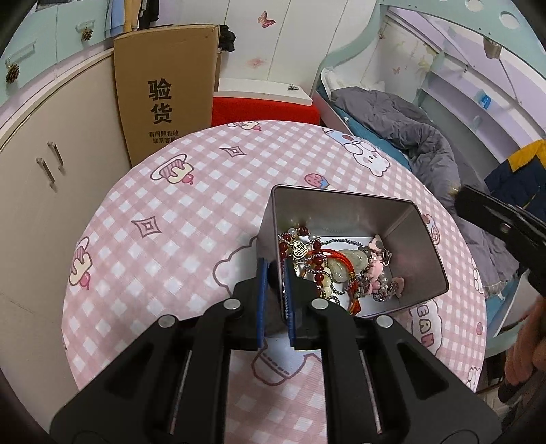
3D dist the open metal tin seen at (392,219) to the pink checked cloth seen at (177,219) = 21 centimeters.
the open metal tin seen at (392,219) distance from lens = 19 centimeters.
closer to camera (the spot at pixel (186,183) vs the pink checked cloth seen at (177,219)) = The pink checked cloth seen at (177,219).
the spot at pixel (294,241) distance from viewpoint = 18 centimeters.
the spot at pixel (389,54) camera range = 123 centimeters.
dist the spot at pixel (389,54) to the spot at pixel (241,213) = 197 centimeters.
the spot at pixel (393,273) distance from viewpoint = 19 centimeters.
